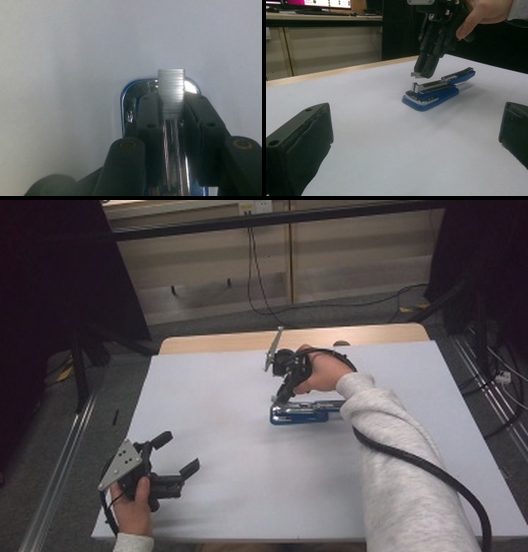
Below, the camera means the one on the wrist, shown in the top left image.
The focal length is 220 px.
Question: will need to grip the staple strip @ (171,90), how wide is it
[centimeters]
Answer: 1

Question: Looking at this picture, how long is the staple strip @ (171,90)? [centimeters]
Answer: 2

